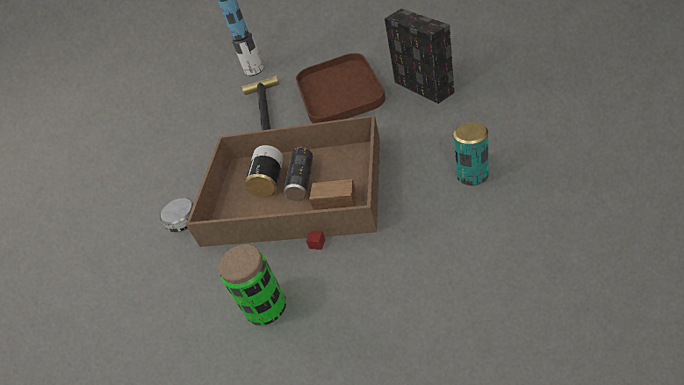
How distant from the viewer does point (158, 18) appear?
215.2 centimetres

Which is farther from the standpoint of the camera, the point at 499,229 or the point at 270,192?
the point at 270,192

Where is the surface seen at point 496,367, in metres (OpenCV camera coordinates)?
(0.240, 0.272, 0.779)

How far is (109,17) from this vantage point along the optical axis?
231.1 cm

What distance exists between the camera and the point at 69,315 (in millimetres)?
1045

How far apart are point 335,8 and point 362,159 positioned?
0.865 metres

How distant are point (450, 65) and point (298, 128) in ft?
1.336

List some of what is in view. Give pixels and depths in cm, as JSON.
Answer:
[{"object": "can", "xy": [264, 171], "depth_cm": 113.1}, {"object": "hammer", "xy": [262, 98], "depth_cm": 145.0}]

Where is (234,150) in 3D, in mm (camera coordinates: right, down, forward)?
(-280, -108, 1289)

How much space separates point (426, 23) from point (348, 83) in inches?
12.40

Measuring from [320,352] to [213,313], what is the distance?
0.244 metres

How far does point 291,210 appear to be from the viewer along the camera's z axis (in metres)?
1.123

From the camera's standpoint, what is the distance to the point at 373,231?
102.6cm

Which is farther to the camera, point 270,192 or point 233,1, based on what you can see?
point 233,1

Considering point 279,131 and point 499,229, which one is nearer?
point 499,229

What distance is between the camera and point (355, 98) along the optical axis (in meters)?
1.384

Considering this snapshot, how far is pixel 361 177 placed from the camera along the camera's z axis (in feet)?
3.770

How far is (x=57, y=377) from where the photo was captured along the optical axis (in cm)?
94.0
